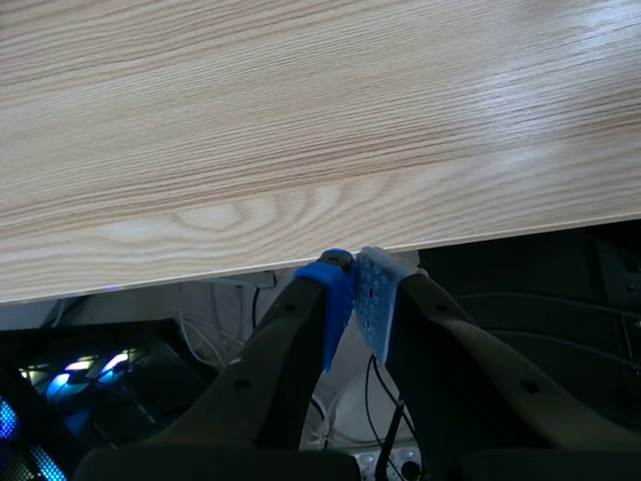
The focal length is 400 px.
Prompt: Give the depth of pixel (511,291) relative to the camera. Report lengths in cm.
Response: Looks like 37.6 centimeters.

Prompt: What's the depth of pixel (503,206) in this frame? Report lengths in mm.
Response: The camera is 172 millimeters from pixel (503,206).

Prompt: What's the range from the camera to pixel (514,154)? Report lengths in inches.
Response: 6.8 inches, roughly.

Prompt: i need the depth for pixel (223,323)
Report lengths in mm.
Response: 1015 millimeters.

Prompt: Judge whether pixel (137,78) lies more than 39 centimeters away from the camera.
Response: nope

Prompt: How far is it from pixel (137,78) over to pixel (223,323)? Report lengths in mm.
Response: About 855 millimeters apart.

